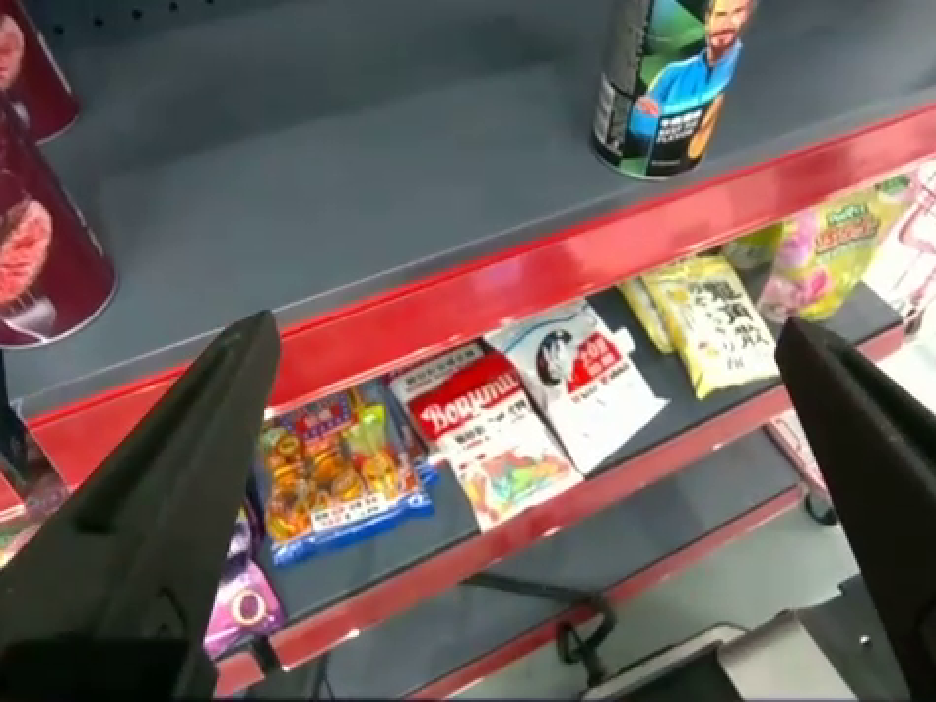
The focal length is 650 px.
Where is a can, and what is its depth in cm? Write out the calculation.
Location: (674, 48)
Edges: (604, 71), (723, 95)
Apparent span = √((723 - 604)² + (95 - 71)²) = 121 px
Physical span ≈ 6.2 cm
Distance = focal length × physical span / apparent span = 650 × 6.2 / 121 = 33.3 cm
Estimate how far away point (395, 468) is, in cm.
66.8
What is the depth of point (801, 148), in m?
0.382
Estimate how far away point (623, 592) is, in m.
1.058
